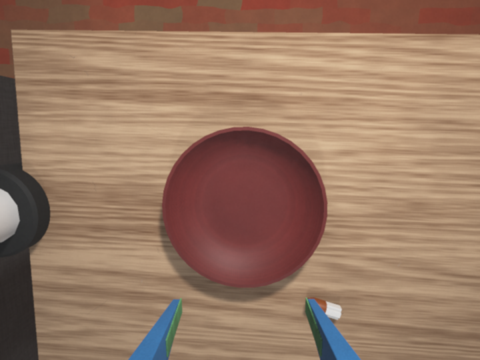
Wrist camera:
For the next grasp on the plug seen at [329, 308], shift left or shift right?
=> right
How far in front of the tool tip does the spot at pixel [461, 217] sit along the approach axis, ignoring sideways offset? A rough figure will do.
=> 14 cm
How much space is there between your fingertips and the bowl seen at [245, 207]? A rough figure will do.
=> 14 cm
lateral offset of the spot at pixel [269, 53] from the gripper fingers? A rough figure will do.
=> right by 2 cm
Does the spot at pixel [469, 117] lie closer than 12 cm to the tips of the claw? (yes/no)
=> no
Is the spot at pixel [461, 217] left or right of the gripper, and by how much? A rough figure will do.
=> right by 20 cm
